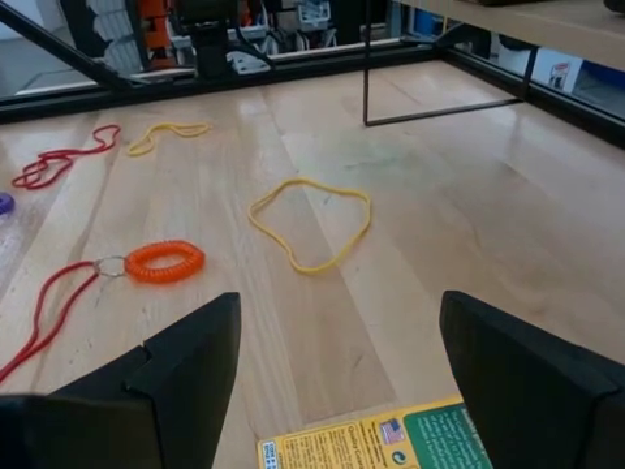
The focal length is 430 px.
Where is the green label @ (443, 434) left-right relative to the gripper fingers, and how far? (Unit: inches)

Right 2.1in

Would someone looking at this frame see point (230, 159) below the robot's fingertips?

No

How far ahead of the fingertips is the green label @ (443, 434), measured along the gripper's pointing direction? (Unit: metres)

0.048m

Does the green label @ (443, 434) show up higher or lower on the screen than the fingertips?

Lower

